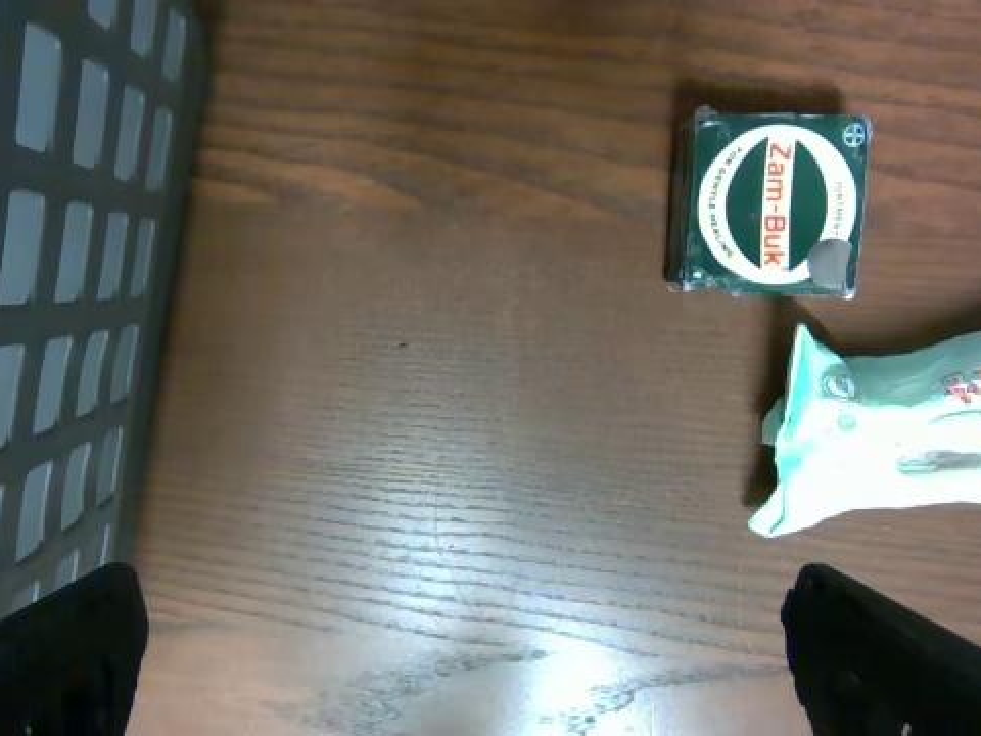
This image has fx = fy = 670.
Prompt: What's the fingertip-to-target distance if the target is the green Zam-Buk tin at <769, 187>? Roughly is fine.
Response: It's 0.20 m.

Prompt: In this image, is the packet at <955, 422> less than 0.36 m from the tips of the fingers? (yes/no)
Response: Yes.

